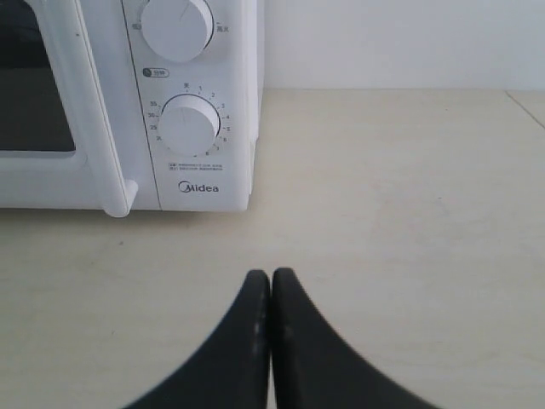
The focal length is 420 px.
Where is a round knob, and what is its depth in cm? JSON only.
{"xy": [176, 25], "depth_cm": 27.0}
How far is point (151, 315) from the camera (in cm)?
30.7
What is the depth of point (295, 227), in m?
0.387
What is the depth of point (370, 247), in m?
0.365
